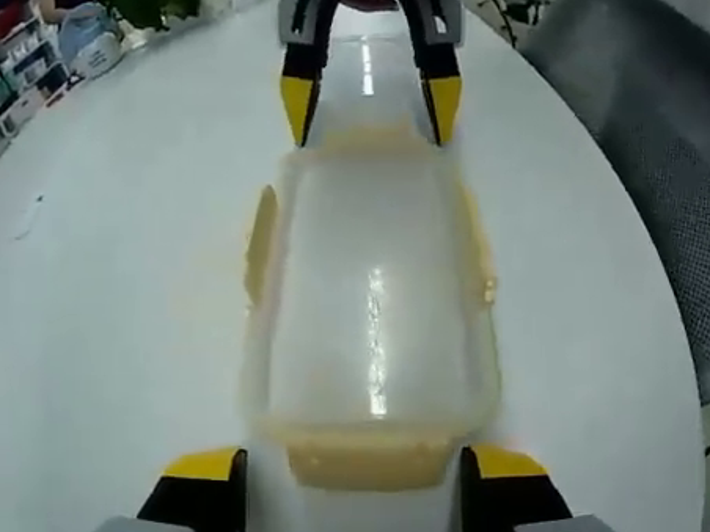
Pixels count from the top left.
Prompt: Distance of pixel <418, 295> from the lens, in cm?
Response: 15.4

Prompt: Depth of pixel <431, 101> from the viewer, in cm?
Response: 18.5

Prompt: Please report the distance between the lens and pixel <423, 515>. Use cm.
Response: 10.2

